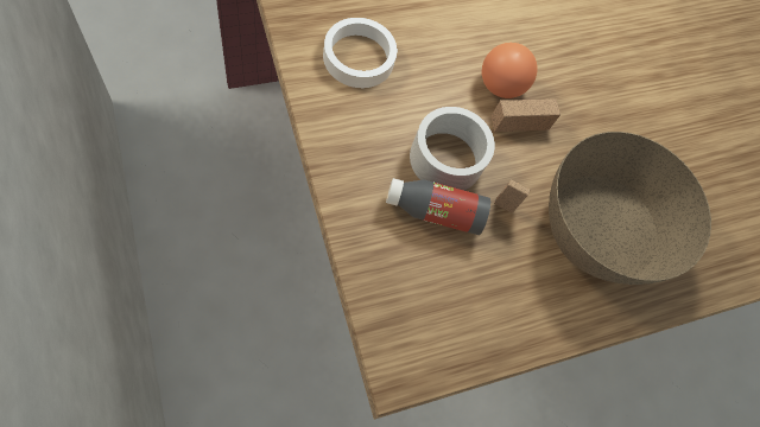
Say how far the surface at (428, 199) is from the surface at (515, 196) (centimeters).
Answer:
10.8
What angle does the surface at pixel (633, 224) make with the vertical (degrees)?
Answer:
90
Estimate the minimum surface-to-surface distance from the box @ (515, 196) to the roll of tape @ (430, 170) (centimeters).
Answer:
3.2
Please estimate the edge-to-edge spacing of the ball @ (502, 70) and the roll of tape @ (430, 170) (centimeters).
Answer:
6.1
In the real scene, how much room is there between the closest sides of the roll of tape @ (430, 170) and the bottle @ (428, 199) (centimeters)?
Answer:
0.6
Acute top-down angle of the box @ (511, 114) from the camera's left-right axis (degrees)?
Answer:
7
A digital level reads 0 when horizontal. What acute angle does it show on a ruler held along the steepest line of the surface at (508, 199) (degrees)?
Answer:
90
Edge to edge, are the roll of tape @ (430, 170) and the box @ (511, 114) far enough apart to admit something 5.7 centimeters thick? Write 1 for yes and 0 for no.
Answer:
0
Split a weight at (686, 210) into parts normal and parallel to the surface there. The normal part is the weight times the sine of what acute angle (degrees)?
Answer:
15
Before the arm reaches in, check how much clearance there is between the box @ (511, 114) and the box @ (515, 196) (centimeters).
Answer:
9.6
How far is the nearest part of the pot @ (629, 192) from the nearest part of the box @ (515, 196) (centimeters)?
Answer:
2.4
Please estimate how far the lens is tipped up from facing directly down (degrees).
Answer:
25
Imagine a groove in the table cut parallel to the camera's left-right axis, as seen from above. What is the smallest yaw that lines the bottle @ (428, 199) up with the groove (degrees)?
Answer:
13
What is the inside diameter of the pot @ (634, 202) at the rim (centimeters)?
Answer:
18.4
